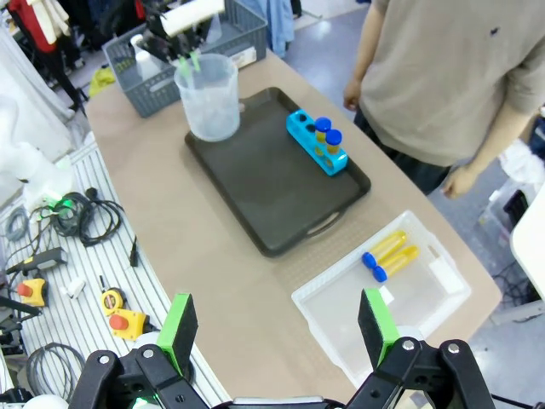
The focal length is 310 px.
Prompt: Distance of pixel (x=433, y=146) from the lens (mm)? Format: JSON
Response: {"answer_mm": 693}

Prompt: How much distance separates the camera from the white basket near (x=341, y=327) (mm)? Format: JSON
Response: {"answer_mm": 565}

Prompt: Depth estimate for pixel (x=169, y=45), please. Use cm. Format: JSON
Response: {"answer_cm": 39.1}

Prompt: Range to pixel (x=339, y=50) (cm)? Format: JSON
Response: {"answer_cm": 218.7}

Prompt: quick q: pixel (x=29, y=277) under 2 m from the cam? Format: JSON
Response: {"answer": true}

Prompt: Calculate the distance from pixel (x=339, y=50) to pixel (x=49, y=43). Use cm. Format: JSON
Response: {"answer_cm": 208.4}

